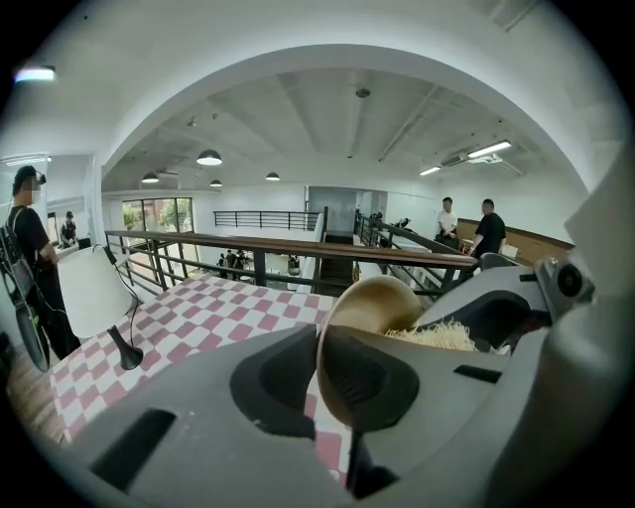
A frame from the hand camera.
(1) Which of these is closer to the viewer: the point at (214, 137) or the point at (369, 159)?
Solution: the point at (214, 137)
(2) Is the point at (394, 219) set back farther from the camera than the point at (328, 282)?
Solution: yes
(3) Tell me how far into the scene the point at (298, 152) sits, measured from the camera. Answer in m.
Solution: 5.20 m
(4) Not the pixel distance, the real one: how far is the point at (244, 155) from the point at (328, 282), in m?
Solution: 6.17 m
